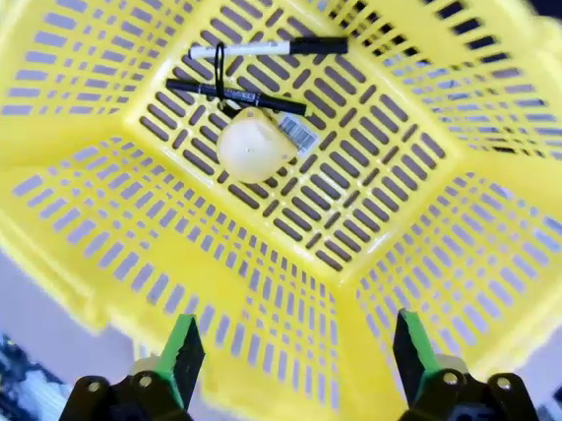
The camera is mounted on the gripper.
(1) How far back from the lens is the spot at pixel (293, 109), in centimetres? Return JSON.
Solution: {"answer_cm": 29.8}
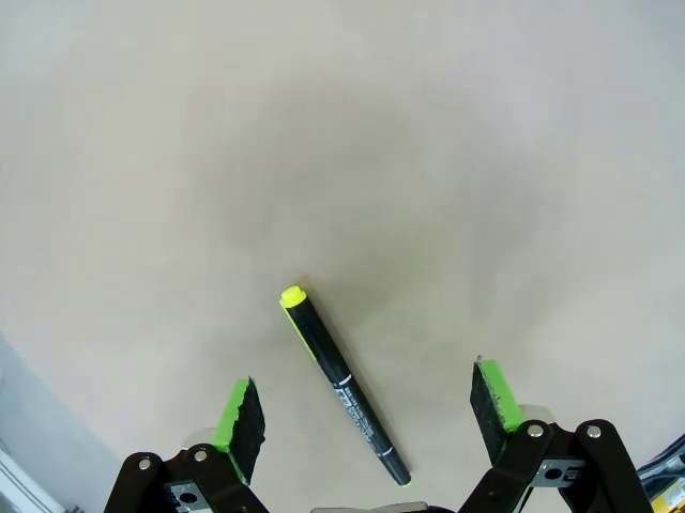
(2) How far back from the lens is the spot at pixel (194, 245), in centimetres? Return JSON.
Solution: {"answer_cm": 16.5}
